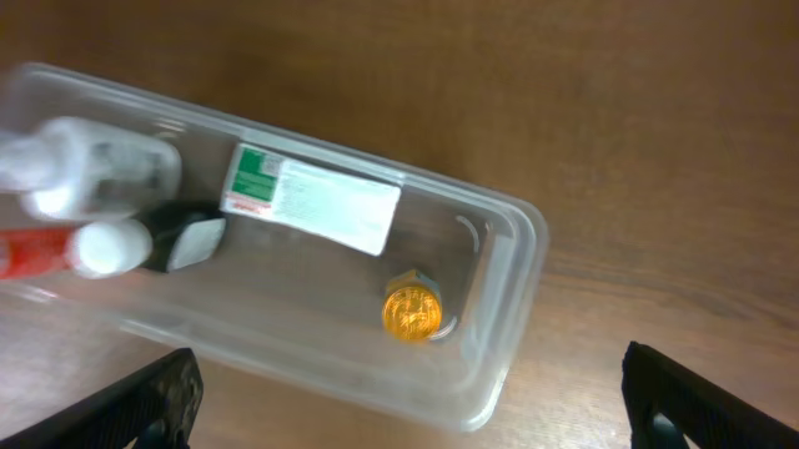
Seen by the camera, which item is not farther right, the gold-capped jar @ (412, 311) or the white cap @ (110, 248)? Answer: the white cap
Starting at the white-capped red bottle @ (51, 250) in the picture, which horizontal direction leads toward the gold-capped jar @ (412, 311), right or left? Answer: right
